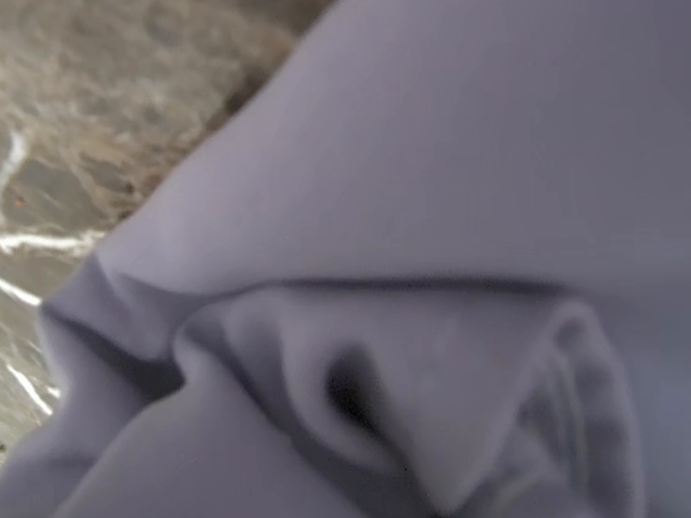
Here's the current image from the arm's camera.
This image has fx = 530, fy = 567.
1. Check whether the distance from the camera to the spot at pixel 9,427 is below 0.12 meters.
No.
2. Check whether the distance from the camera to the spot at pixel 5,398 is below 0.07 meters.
No.
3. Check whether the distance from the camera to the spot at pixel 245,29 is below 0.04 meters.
No.
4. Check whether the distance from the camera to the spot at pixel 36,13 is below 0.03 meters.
No.
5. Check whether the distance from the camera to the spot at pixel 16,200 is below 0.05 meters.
No.
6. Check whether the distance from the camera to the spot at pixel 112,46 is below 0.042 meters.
No.
